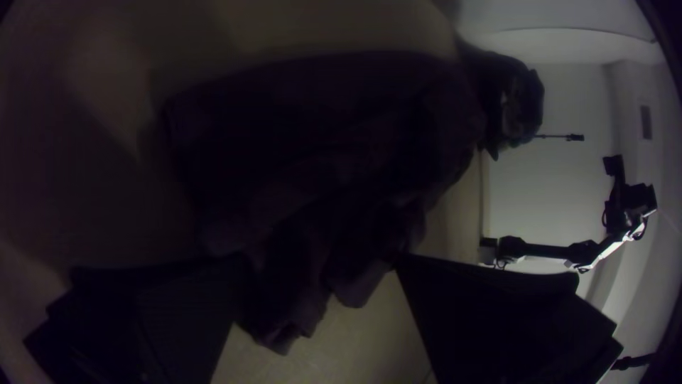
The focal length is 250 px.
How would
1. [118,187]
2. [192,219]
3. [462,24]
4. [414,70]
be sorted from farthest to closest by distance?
[462,24] > [414,70] > [192,219] > [118,187]

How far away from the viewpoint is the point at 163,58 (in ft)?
0.246

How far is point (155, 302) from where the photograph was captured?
45mm

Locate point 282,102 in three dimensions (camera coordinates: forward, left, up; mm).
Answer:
(119, 21, 48)

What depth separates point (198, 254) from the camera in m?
0.092

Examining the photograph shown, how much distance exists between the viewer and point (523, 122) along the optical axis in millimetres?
457

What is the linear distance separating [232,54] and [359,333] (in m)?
0.218

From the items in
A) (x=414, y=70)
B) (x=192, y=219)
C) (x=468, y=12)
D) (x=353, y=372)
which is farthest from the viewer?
(x=468, y=12)

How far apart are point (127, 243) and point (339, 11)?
0.665ft

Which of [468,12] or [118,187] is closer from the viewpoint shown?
[118,187]

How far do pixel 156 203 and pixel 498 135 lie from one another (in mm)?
706

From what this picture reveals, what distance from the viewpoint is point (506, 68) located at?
42.0 cm

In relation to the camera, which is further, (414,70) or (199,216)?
(414,70)

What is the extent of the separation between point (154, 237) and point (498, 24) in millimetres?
1242

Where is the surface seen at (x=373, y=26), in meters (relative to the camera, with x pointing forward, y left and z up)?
(0.186, -0.046, 0.159)

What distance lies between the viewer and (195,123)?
86 millimetres

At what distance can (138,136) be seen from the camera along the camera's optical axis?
7.3cm

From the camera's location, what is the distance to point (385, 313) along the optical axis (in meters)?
0.214

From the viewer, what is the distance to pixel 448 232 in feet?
1.152

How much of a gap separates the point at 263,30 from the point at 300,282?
13.0 cm

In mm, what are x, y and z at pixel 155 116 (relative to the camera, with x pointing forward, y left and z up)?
(77, 67, 32)

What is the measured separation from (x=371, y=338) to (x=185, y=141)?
0.715ft

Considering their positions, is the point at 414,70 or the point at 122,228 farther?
the point at 414,70
